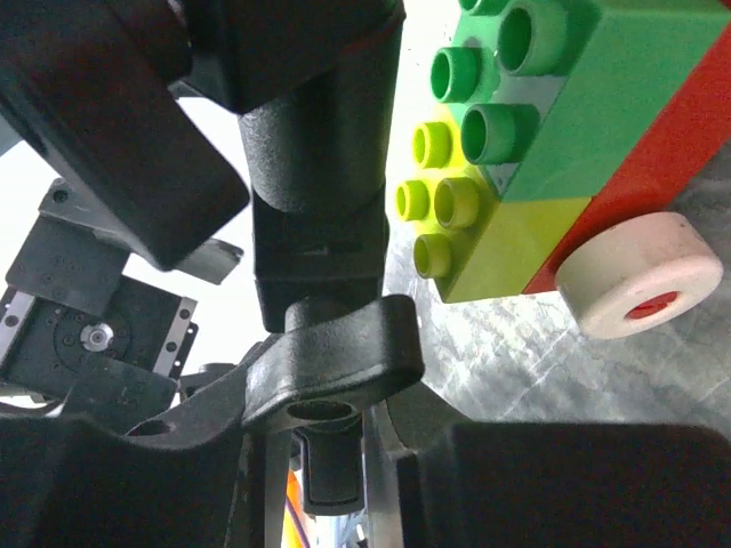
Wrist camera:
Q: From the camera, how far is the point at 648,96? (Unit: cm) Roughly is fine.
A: 7
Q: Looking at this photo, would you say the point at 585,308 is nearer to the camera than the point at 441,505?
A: No
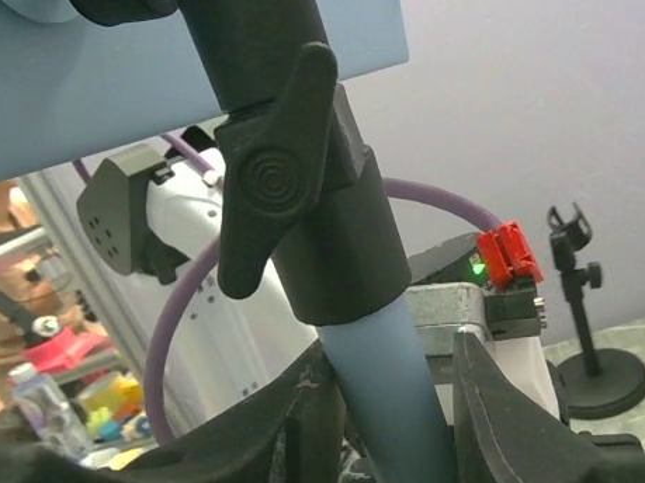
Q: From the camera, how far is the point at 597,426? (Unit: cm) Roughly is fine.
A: 59
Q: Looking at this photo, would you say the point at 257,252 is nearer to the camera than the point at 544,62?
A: Yes
